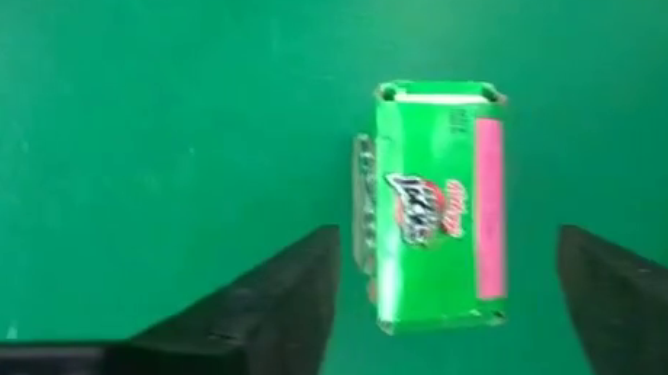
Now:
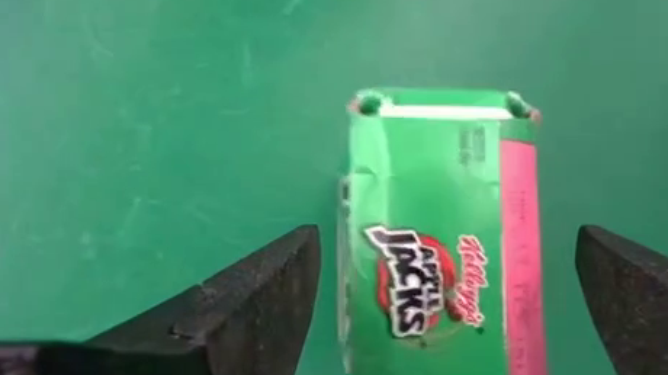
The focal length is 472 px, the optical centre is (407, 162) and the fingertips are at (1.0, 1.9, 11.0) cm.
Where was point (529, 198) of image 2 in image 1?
[495, 157]
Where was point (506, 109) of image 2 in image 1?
[481, 96]
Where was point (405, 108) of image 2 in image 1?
[414, 95]
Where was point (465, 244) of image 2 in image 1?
[451, 186]
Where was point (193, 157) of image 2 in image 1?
[232, 112]
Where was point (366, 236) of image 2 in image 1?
[387, 179]
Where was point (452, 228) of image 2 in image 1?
[443, 175]
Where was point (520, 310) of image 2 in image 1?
[487, 228]
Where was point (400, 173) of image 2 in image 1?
[410, 140]
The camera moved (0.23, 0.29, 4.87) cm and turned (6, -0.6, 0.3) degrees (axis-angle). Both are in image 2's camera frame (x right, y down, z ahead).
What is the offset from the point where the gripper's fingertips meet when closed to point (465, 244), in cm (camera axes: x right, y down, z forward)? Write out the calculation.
In image 1: (451, 186)
Lens distortion: small
With the camera's turn undone = (451, 186) rotated by (-6, 0.6, -0.3) degrees = (457, 236)
Parallax in x = 457 − 465 = -8 px, too small to triangulate
Depth by eye ≈ 9.0 cm
Right of the camera = (x − centre x) × depth ÷ focal length = (465 − 407) × 9.0 ÷ 472 = 1.1 cm
Down from the camera = (y − centre y) × depth ÷ focal length = (244 − 162) × 9.0 ÷ 472 = 1.6 cm
From the fingertips = (right, down, depth) − fingertips = (1.1, 1.6, 9.0) − (1.0, 1.9, 11.0) = (0.1, -0.3, -2.0) cm
Would the fingertips close on that exact spot? yes
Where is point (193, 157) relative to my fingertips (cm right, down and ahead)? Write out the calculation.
In image 1: (232, 112)
Lens distortion: small
With the camera's turn undone = (232, 112) rotated by (-6, 0.6, -0.3) degrees = (238, 163)
Parallax in x = 238 − 193 = 45 px
Pixels from centre = 238 − 407 = -169 px
Depth = (focal length × move right − pixels from centre × move ahead) ÷ parallax = (472 × 0.23 − (-169) × 4.87) ÷ 45 = (108.56 − (-823.03)) ÷ 45 = 931.59 ÷ 45 = 20.7 cm
Right of the camera = (x − centre x) × depth ÷ focal length = (193 − 407) × 20.7 ÷ 472 = -9.4 cm
Down from the camera = (y − centre y) × depth ÷ focal length = (157 − 162) × 20.7 ÷ 472 = -0.2 cm
From the fingertips = (right, down, depth) − fingertips = (-9.4, -0.2, 20.7) − (1.0, 1.9, 11.0) = (-10.4, -2.1, 9.7) cm
Would the fingertips close on that exact spot? no
